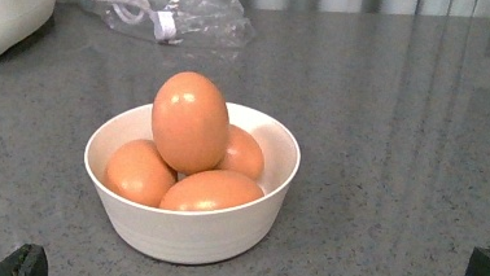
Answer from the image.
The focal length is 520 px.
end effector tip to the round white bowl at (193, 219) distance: 142mm.
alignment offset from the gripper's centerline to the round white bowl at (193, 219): 14mm to the left and 81mm down.
